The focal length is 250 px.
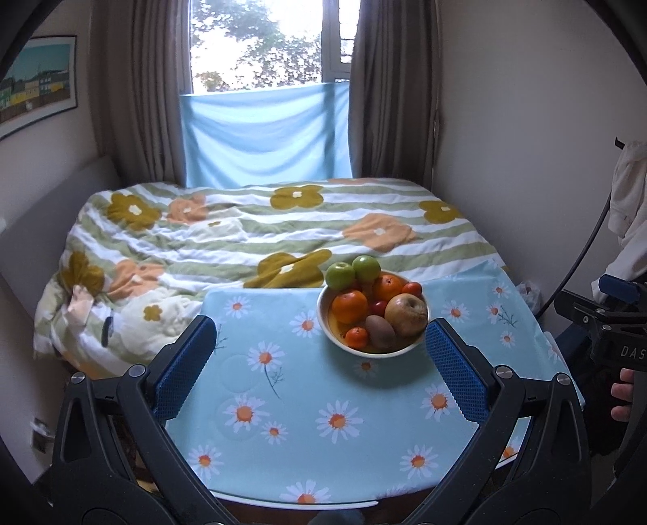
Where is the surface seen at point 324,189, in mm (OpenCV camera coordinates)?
(13, -299, 1266)

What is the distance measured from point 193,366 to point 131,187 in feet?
4.91

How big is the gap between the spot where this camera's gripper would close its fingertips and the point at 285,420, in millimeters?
264

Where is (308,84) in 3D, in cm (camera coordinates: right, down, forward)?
(-8.6, -102.9, 133.1)

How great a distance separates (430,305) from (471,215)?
38.70 inches

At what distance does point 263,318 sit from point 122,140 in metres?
1.53

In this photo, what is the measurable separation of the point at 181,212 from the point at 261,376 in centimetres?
109.0

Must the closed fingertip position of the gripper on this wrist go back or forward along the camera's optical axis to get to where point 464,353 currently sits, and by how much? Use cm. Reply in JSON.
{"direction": "back", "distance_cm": 5.3}

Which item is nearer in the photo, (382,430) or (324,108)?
(382,430)

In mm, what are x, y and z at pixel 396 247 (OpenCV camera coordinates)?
(280, 1, 904)

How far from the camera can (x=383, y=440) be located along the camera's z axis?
254 mm

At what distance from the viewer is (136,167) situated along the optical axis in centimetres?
121.0

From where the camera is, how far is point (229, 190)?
1277 millimetres

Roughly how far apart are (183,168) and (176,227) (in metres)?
0.62

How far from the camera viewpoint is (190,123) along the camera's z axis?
1.31m

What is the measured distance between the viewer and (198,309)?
65.9 centimetres

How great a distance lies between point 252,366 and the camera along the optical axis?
356 mm

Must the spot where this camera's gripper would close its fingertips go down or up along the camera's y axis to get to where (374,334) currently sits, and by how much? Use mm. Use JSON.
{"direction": "down", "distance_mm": 99}

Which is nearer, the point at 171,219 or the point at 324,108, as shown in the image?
the point at 171,219

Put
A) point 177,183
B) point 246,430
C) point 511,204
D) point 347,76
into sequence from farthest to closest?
1. point 177,183
2. point 347,76
3. point 511,204
4. point 246,430

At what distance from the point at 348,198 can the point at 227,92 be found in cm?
103.3

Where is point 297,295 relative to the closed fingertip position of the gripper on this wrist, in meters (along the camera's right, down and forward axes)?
(-0.048, 0.062, 0.356)

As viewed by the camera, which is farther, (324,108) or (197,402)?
(324,108)

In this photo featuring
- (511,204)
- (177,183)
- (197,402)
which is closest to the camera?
(197,402)

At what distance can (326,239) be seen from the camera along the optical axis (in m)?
0.96

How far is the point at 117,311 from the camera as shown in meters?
0.62

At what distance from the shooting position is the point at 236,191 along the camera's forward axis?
1259mm
